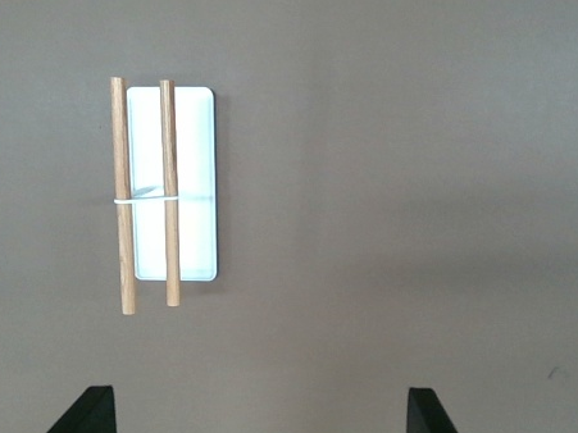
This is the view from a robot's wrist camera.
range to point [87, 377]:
67 centimetres
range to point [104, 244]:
64 centimetres
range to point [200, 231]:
63 centimetres
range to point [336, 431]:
67 centimetres
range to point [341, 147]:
62 centimetres
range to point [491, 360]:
65 centimetres
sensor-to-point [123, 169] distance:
50 centimetres
